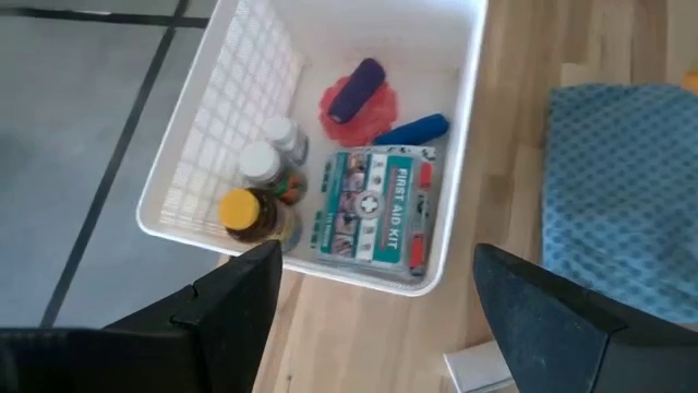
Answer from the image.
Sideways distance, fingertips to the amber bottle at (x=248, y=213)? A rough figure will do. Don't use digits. Left: thirteen centimetres.
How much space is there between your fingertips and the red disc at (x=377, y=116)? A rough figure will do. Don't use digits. Forty-five centimetres.
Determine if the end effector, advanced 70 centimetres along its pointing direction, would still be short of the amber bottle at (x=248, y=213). No.
